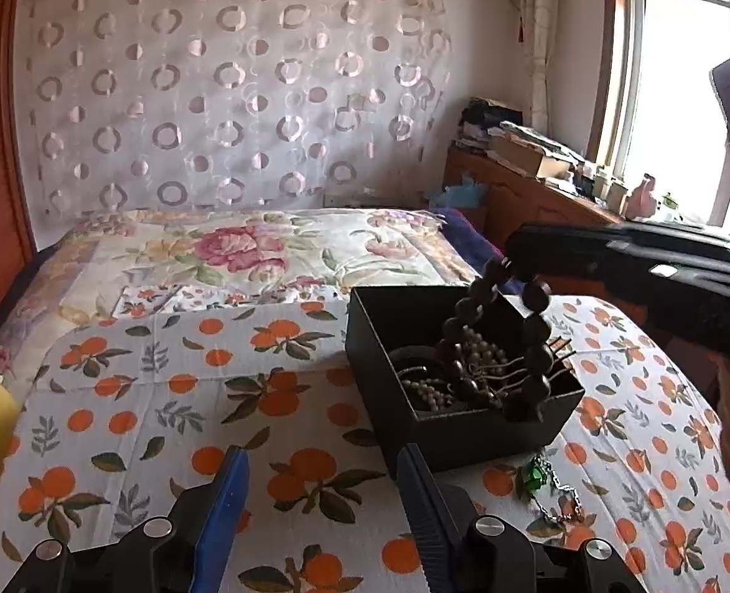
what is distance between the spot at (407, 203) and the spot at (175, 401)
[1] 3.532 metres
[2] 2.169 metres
[2] 2.169 metres
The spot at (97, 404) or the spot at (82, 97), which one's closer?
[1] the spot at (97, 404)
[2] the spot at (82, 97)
[1] the spot at (97, 404)
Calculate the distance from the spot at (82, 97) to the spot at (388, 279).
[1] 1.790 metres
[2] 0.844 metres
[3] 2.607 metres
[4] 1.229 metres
[1] 1.790 metres
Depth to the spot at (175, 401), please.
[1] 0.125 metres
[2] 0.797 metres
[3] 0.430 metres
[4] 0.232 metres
[4] 0.232 metres
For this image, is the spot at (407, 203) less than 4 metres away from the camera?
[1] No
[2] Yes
[2] Yes
